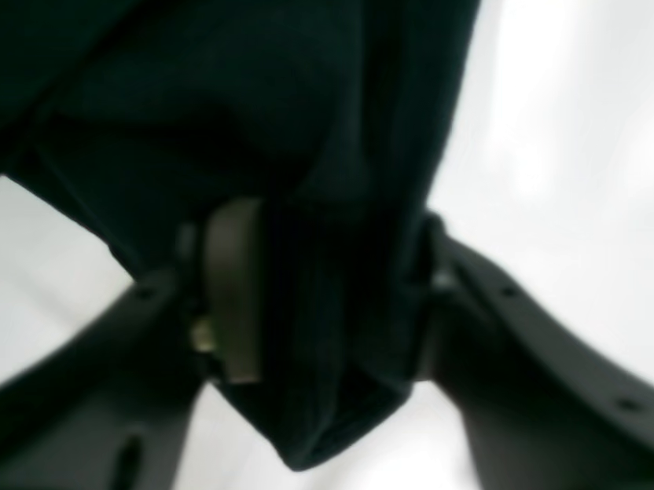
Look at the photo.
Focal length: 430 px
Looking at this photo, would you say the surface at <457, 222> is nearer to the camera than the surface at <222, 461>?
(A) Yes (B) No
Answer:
A
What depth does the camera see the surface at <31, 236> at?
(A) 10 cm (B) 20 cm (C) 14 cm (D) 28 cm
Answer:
B
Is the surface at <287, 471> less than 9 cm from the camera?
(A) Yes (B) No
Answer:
B
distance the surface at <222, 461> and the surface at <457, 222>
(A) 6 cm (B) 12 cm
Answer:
B
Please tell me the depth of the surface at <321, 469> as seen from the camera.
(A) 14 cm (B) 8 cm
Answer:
A
